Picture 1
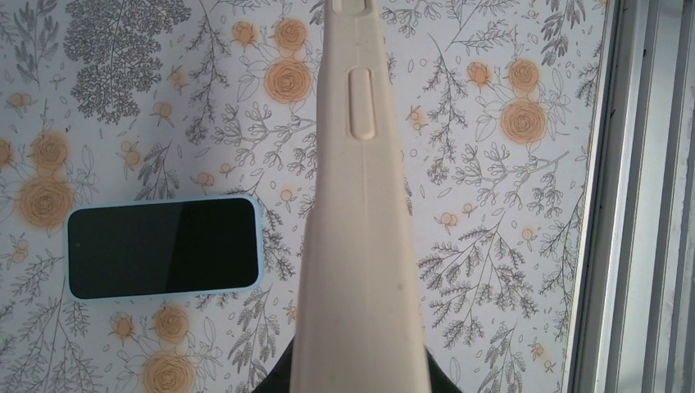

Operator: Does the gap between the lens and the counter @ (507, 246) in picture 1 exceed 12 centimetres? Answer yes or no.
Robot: Yes
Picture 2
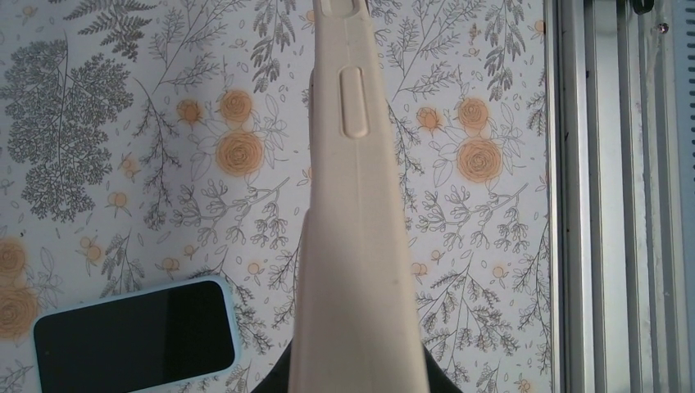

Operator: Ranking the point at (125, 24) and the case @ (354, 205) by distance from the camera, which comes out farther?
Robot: The point at (125, 24)
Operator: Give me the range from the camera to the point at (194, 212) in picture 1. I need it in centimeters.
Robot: 27.7 centimetres
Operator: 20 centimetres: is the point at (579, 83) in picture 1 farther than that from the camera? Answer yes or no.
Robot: Yes
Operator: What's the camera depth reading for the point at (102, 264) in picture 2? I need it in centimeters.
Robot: 28.5 centimetres
